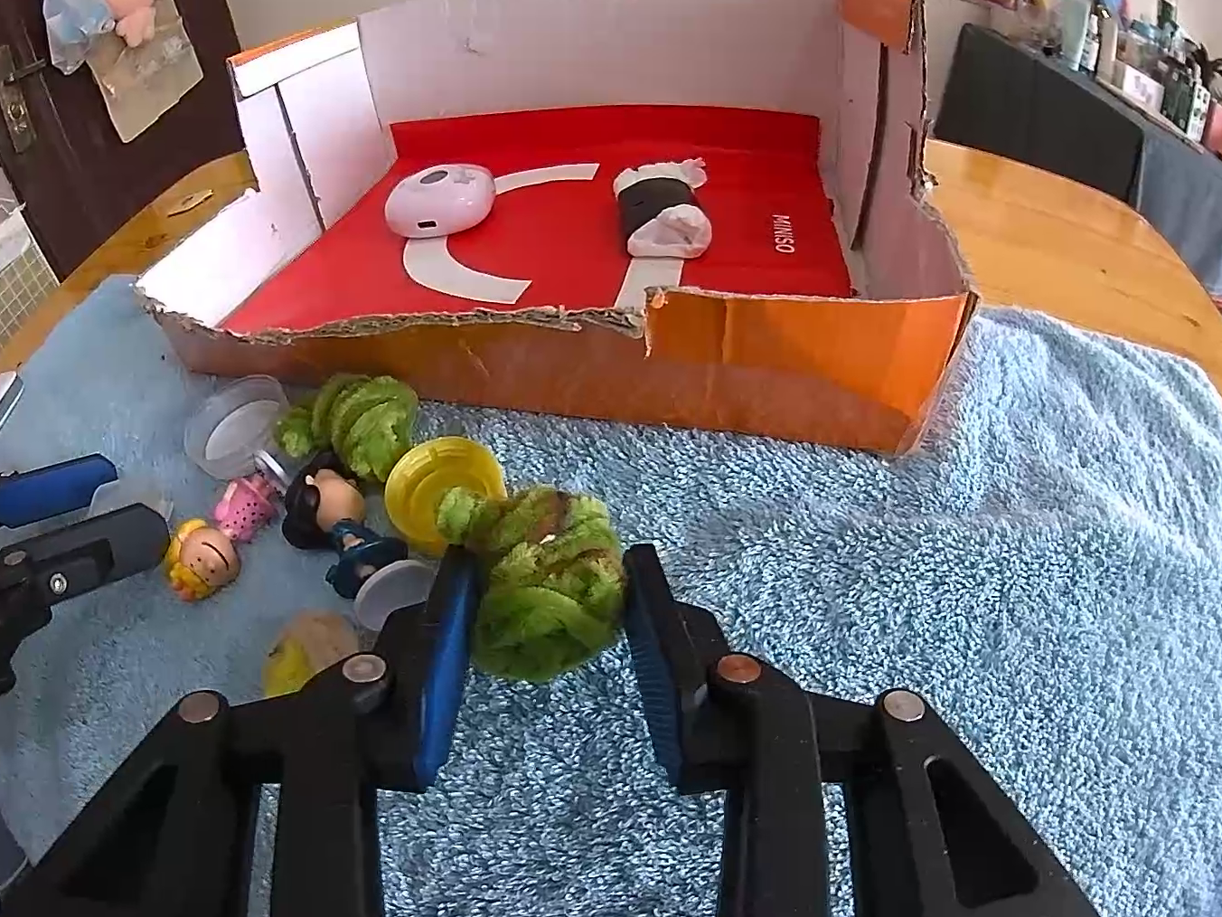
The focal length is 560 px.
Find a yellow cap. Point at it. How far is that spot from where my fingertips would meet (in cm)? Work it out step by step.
Where the fingertips would meet: at (551, 574), depth ≈ 12.9 cm
Yellow cap: at (442, 465), depth ≈ 14.2 cm
Forward = object depth - fingertip depth = 14.2 - 12.9 = 1.3 cm
Right of the fingertips ≈ -2.8 cm
Down from the fingertips ≈ -2.5 cm
Total distance = √(forward² + right² + down²) = √(1.3² + (-2.8)² + (-2.5)²) = 4.0 cm
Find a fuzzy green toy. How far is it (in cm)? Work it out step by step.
Position in the image: (548, 546)
Edge pixels: (486, 588), (620, 553)
Size in pixels = √((620 - 486)² + (588 - 553)²) = 138 px
Real size ≈ 2.7 cm
Depth = focal length · real size / size in pixels = 560 · 2.7 / 138 = 11.0 cm
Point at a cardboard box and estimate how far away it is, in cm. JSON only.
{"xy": [799, 81], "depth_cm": 22.6}
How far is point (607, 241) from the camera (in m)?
0.223
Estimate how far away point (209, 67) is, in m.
1.100
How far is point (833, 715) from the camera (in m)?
0.066
